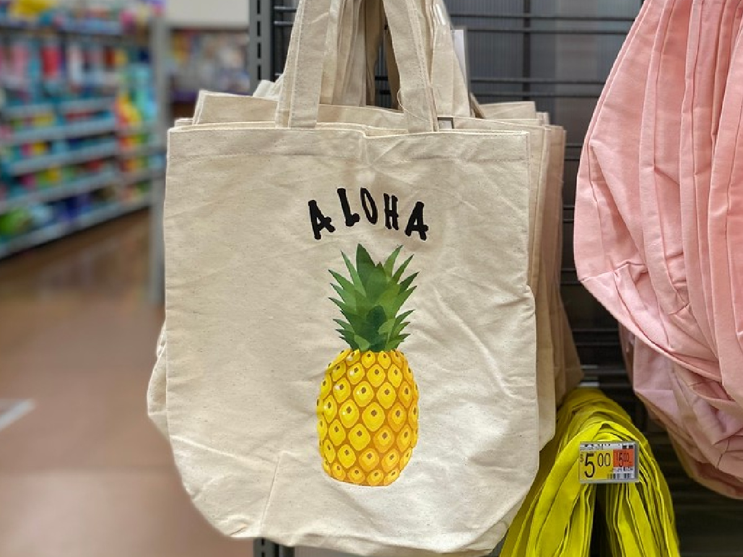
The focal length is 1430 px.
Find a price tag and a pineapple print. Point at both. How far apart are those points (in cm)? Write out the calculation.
Price tag: pixel (608, 463), depth ≈ 143.8 cm
Pineapple print: pixel (368, 378), depth ≈ 140.6 cm
Difference across the image ≈ 25.7 cm
Depth difference = 143.8 - 140.6 = 3.2 cm
Total distance = √(difference across the image² + depth difference²) = √(25.7² + 3.2²) = 25.9 cm
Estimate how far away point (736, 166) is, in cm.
130.3
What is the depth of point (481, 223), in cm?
136.5
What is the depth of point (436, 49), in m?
1.454
